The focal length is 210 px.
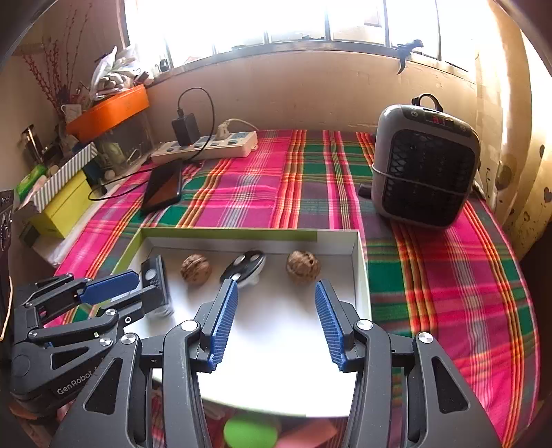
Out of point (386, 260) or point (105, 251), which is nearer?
point (386, 260)

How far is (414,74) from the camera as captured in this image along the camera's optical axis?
0.30m

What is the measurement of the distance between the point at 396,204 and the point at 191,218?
0.842 ft

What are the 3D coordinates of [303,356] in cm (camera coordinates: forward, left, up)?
(14.3, -2.2, -9.7)

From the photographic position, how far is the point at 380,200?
0.699 feet

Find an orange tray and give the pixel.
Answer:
(107, 110)

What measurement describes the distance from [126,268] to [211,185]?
187 mm

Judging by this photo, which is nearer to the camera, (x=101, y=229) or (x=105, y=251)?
(x=105, y=251)

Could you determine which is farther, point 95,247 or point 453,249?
point 95,247

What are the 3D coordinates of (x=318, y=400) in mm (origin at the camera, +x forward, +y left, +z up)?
(116, -32, -124)

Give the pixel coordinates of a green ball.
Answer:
(250,433)

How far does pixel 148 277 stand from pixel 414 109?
30.6 cm

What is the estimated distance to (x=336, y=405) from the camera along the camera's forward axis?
111 mm

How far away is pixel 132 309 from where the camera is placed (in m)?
0.11

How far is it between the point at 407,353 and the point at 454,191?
185 mm

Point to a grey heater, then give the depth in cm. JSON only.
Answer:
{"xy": [424, 165], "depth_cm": 16.1}

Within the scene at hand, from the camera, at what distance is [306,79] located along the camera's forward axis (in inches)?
15.46

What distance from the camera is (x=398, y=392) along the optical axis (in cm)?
10.6

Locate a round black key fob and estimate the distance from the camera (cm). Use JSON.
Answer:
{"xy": [247, 264], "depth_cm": 18.4}

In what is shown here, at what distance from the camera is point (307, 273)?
0.562ft

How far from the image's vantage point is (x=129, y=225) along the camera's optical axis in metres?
0.29
